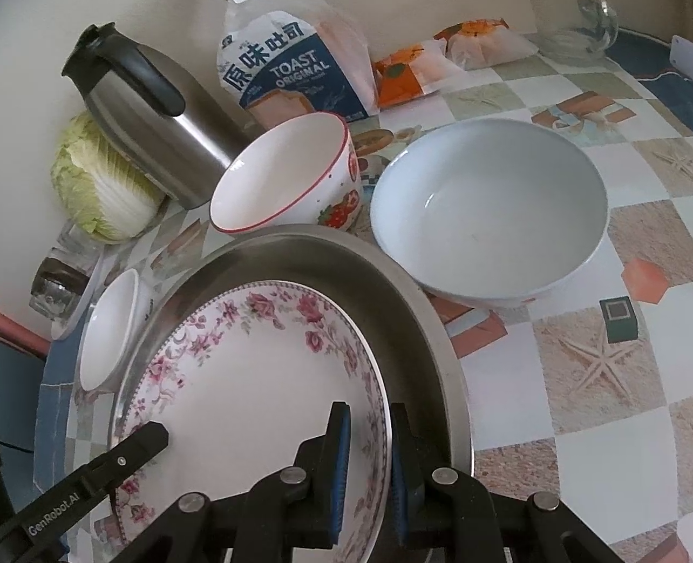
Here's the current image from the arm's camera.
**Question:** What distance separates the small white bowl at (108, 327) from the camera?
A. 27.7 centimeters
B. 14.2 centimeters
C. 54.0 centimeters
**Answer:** A. 27.7 centimeters

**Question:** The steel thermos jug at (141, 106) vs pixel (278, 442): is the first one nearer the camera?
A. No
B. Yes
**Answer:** A. No

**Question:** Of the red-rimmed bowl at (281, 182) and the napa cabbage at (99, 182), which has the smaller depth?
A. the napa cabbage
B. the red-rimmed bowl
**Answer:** B. the red-rimmed bowl

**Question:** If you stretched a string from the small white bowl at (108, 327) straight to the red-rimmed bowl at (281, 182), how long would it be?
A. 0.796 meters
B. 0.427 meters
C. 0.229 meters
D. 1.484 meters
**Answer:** C. 0.229 meters

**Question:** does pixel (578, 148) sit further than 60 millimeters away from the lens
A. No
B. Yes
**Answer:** B. Yes

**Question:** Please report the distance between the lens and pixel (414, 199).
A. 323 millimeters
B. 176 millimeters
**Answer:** B. 176 millimeters

